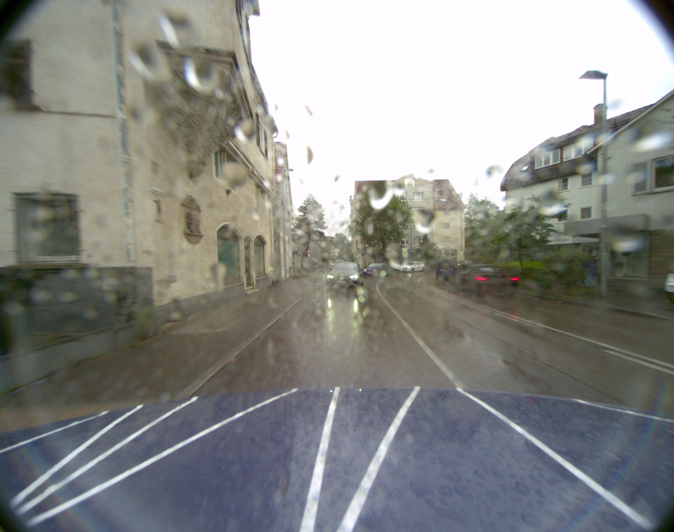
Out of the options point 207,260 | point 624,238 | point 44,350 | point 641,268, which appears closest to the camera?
point 44,350

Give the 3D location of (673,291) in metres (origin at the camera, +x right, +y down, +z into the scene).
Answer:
(10.32, 0.69, 7.28)

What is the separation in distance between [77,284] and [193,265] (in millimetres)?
2081

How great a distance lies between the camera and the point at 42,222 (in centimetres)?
419

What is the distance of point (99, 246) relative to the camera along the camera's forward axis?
4.41 meters

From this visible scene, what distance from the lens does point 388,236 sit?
39.2 m

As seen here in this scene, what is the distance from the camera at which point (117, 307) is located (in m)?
4.43

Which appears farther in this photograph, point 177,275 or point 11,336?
point 177,275

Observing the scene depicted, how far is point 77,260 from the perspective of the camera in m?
4.34

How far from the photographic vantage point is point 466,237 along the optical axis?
53961 mm

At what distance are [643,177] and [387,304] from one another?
41.9ft

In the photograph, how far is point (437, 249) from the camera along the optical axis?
40.9m

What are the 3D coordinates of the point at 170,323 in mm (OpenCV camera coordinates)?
(-3697, 1205, 5219)

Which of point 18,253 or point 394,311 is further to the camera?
point 394,311

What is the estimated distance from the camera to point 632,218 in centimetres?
994

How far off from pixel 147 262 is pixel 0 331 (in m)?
1.98

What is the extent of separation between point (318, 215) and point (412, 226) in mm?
22504

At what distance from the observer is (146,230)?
4597 mm

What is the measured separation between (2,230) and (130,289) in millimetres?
2204

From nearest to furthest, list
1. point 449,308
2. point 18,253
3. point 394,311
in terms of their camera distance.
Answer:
point 18,253
point 394,311
point 449,308

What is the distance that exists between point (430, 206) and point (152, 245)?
4464cm

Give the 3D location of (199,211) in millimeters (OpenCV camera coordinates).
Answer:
(-3759, -1546, 6418)

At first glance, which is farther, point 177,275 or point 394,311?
point 394,311
